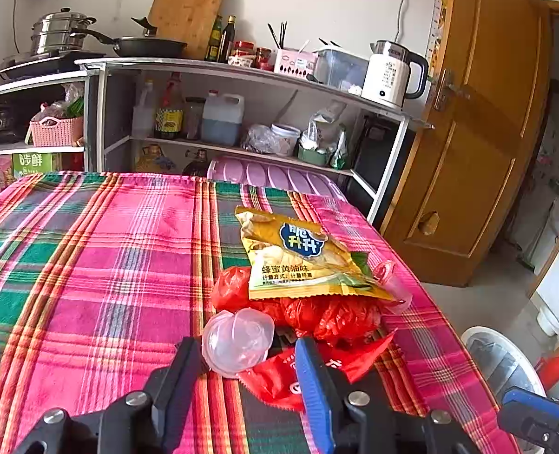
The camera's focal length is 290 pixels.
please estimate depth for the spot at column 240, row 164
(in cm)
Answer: 116.1
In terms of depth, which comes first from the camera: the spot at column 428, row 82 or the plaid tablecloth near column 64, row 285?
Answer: plaid tablecloth near column 64, row 285
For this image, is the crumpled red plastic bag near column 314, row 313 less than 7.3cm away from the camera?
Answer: no
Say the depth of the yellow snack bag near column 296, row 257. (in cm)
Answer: 18.7
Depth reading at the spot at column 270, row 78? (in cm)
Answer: 79.5
